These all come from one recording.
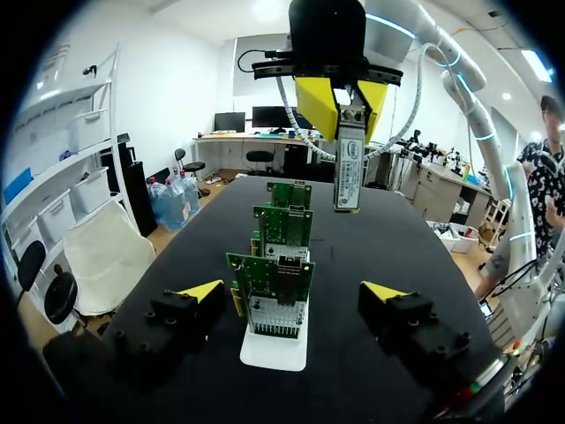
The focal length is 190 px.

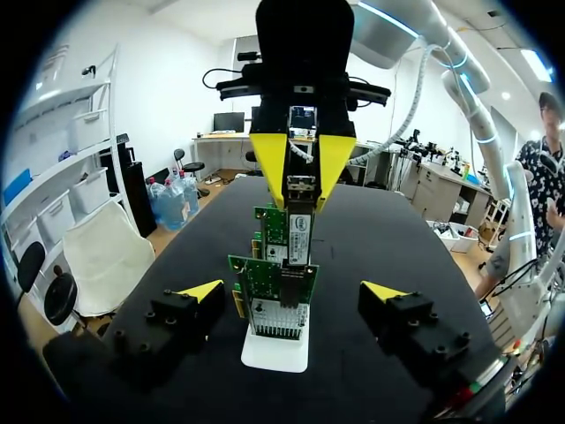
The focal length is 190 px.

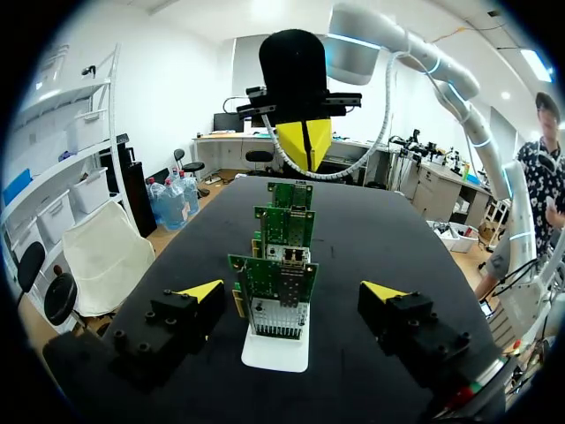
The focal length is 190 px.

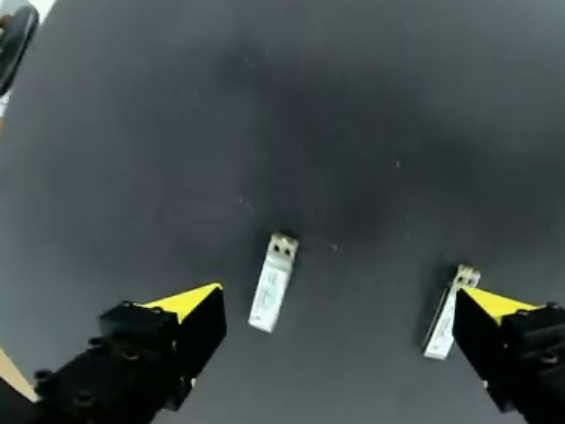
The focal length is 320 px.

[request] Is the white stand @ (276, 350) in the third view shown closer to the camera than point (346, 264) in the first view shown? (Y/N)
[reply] Y
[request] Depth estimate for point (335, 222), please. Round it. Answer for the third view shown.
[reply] 47 centimetres
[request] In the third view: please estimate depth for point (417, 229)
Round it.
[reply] 45 centimetres
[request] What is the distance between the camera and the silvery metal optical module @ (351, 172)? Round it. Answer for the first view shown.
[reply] 9 centimetres
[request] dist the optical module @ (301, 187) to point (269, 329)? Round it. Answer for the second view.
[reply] 15 centimetres
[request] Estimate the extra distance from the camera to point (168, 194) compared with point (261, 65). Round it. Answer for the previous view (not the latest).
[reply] 132 centimetres
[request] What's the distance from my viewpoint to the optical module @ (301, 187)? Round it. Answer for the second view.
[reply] 9 centimetres
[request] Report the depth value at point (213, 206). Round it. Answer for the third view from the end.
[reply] 50 centimetres
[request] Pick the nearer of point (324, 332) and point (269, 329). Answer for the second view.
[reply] point (269, 329)
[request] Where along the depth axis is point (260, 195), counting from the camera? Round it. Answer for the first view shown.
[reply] 59 centimetres
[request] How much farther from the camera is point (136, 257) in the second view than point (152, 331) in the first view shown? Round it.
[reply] 67 centimetres
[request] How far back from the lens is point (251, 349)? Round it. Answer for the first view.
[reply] 18 centimetres
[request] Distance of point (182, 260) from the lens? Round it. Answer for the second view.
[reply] 31 centimetres
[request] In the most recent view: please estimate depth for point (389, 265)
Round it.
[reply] 16 centimetres
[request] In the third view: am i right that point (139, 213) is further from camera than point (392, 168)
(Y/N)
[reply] N
